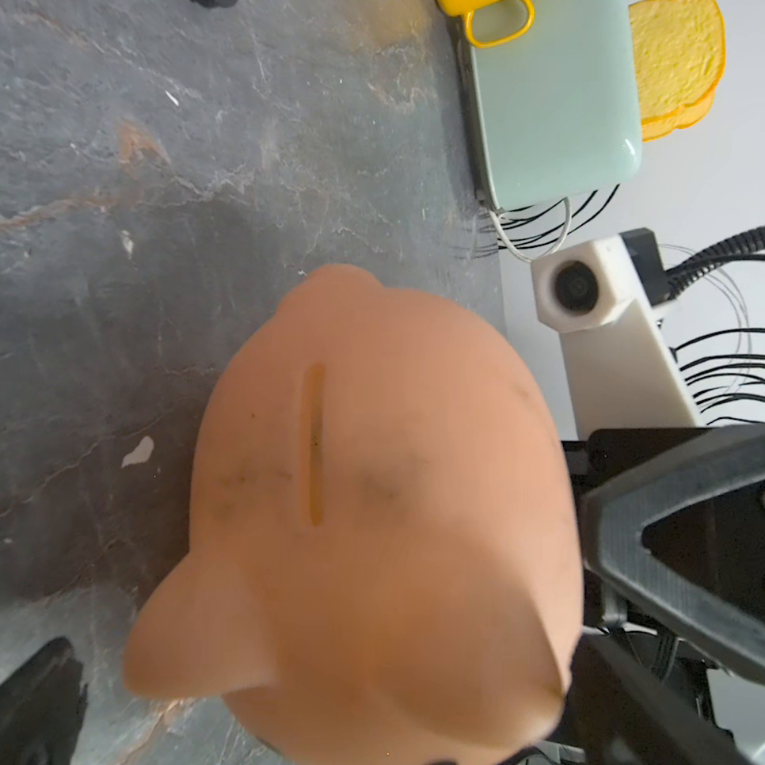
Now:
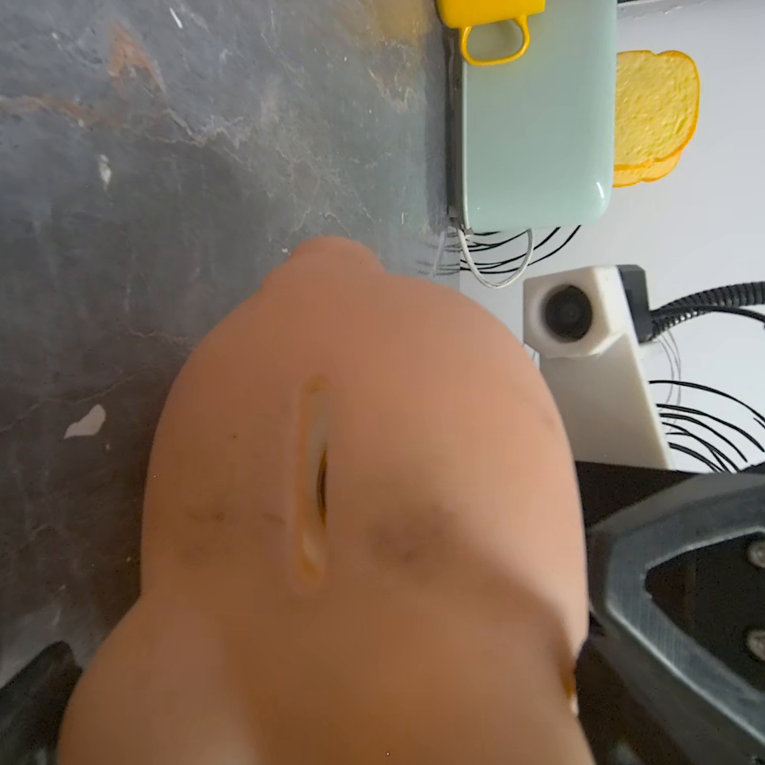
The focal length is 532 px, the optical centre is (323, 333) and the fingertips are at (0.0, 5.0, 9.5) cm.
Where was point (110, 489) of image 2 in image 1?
[165, 505]
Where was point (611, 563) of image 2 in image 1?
[603, 524]
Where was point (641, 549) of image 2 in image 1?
[635, 508]
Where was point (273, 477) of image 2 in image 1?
[282, 442]
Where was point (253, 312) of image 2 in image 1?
[268, 332]
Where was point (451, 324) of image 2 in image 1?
[430, 321]
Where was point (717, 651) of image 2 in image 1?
[733, 597]
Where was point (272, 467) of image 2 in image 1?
[282, 434]
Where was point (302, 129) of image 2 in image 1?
[304, 159]
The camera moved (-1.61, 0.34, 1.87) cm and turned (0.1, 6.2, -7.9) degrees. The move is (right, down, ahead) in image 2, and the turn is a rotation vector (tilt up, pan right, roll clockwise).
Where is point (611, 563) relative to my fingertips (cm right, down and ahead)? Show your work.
Same point in image 1: (603, 524)
Lens distortion: small
With the camera's turn undone = (603, 524) rotated by (-0.1, -6.2, 7.9) degrees = (506, 547)
Parallax in x = 506 - 611 = -105 px
Pixels from centre = 506 - 323 = 183 px
Depth = (focal length * move right - pixels from centre * move ahead) / parallax = (532 * (-1.61) - 183 * 1.87) / (-105) = (-856.52 - 342.21) / (-105) = -1198.73 / (-105) = 11.4 cm
Right of the camera ~ 6.2 cm
Down from the camera ~ 4.6 cm
From the fingertips = (right, down, depth) - fingertips = (6.2, 4.6, 11.4) - (0.0, 5.0, 9.5) = (6.2, -0.4, 1.9) cm
Would closing now pinch that exact spot? no
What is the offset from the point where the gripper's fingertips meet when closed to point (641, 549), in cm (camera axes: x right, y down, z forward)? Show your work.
Same point in image 1: (635, 508)
Lens distortion: small
With the camera's turn undone = (635, 508) rotated by (-0.1, -6.2, 7.9) degrees = (537, 535)
Parallax in x = 537 - 641 = -104 px
Pixels from centre = 537 - 323 = 214 px
Depth = (focal length * move right - pixels from centre * move ahead) / parallax = (532 * (-1.61) - 214 * 1.87) / (-104) = (-856.52 - 400.18) / (-104) = -1256.7 / (-104) = 12.1 cm
Right of the camera ~ 7.3 cm
Down from the camera ~ 4.6 cm
From the fingertips = (right, down, depth) - fingertips = (7.3, 4.6, 12.1) - (0.0, 5.0, 9.5) = (7.3, -0.4, 2.6) cm
Would closing now pinch that exact spot? no
